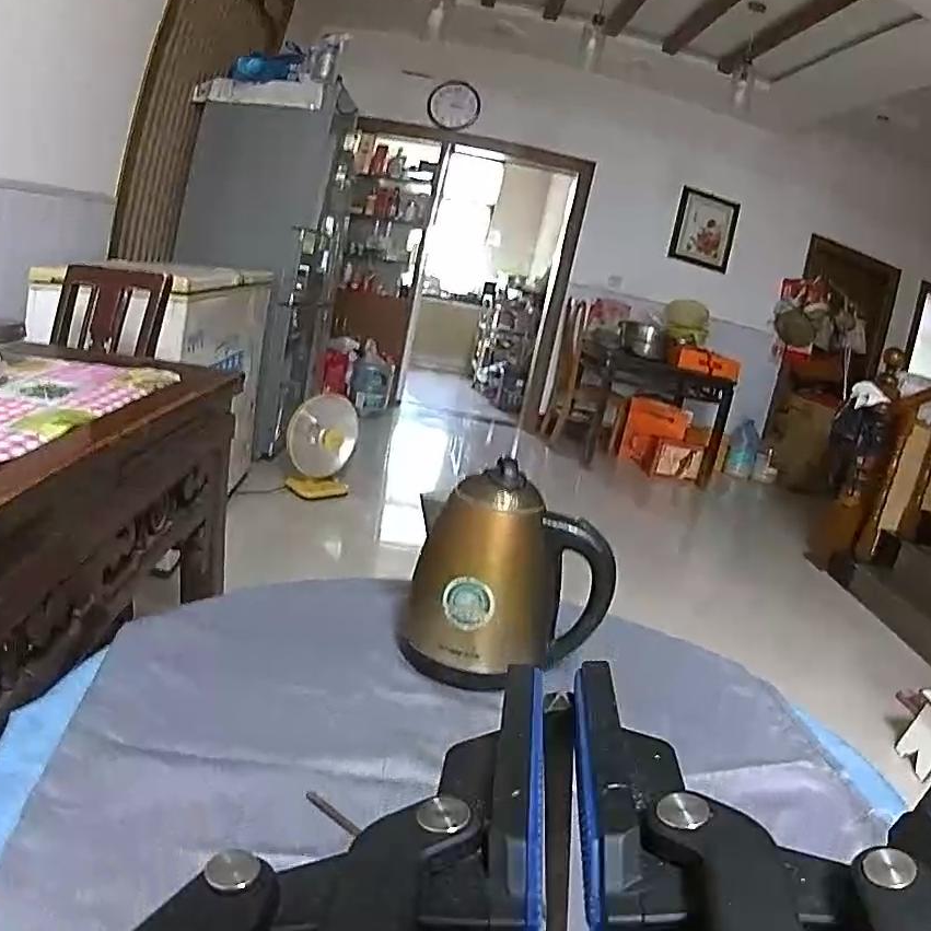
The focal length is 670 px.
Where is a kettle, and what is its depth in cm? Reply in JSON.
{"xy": [499, 574], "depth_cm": 66.9}
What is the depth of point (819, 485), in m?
4.854
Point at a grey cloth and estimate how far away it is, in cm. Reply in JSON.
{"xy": [198, 744], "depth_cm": 49.9}
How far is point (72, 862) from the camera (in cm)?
33.4
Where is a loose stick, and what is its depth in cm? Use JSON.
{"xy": [332, 812], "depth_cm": 47.6}
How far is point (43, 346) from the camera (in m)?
0.876
